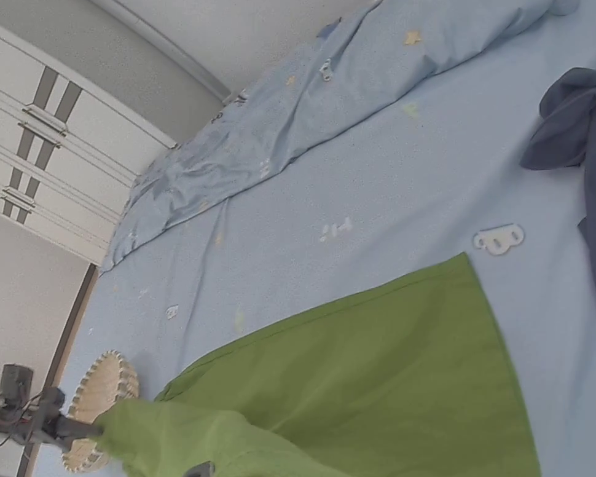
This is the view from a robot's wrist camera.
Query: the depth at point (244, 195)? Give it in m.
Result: 0.71 metres
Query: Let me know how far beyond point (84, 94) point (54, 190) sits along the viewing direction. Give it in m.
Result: 0.46 metres
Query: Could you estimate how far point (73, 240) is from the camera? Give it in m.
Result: 1.99 metres
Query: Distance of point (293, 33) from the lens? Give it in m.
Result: 1.41 metres
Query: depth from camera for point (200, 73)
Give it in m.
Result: 1.56 metres
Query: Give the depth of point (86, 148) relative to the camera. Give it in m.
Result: 1.33 metres
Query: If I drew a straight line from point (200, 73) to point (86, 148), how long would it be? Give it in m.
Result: 0.69 metres
